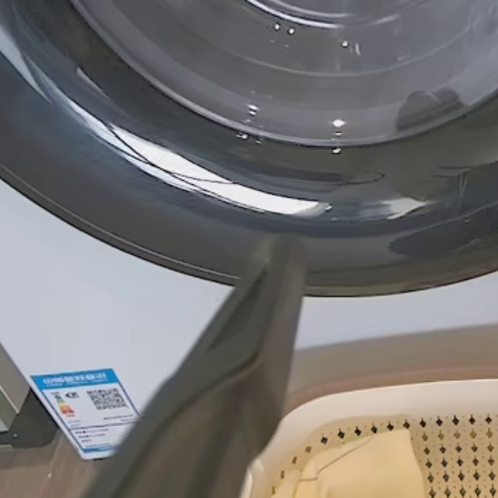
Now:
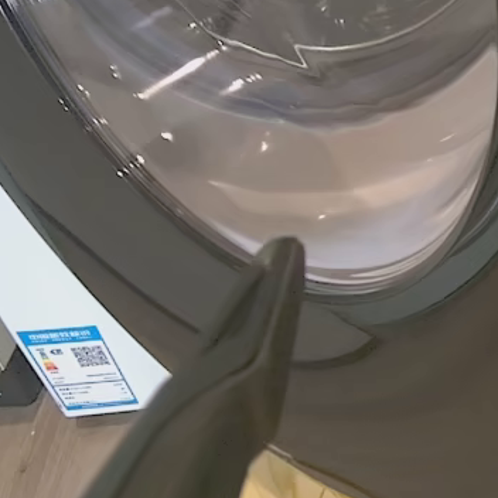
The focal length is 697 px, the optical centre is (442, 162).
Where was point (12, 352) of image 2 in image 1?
[25, 395]
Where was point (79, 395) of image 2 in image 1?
[96, 438]
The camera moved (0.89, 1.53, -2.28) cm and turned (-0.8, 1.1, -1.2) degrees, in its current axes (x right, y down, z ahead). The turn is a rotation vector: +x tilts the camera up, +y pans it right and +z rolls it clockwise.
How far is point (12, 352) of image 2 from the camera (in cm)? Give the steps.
Match in image 1: (25, 395)
Lens distortion: too large to triangulate
Depth by eye ~ 58.7 cm
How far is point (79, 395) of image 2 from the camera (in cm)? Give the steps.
Match in image 1: (96, 438)
Lens distortion: small
Without the rotation = (96, 438) rotated by (0.8, -1.1, 1.2) degrees = (75, 422)
Parallax in y = 422 - 395 = 27 px
Pixels from centre = 422 - 162 = 260 px
Depth = (focal length * move down - pixels from centre * move ahead) / parallax = (697 * 1.53 - 260 * (-2.28)) / 27 = (1066.41 - (-592.8)) / 27 = 1659.21 / 27 = 61.5 cm
